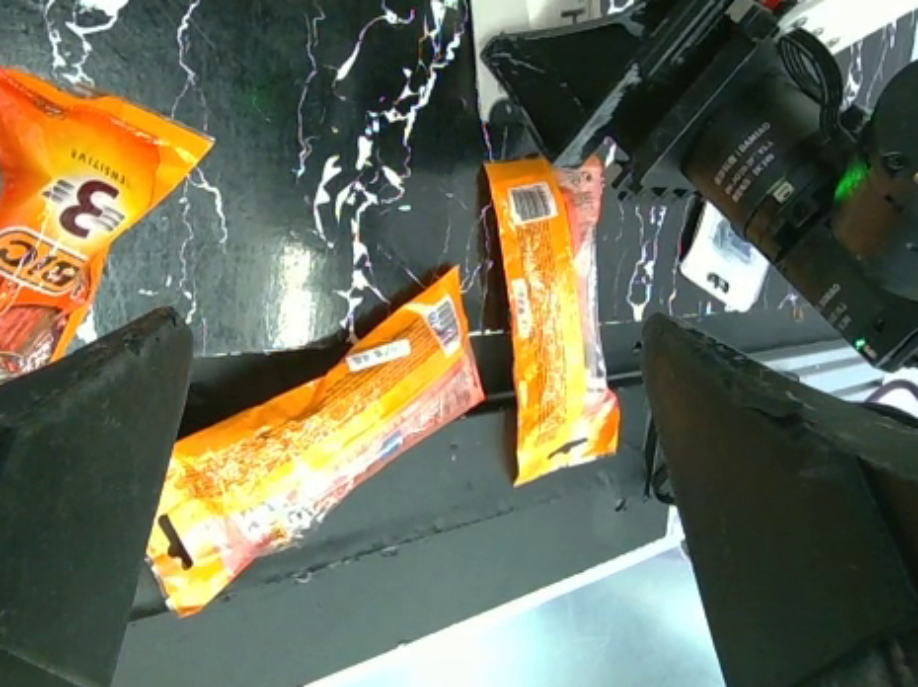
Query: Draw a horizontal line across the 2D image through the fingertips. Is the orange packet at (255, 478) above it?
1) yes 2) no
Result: 2
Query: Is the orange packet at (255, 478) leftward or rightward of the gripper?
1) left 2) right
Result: 1
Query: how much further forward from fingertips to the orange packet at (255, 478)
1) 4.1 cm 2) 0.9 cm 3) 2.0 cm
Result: 1
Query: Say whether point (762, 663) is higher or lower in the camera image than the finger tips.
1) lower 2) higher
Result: 1
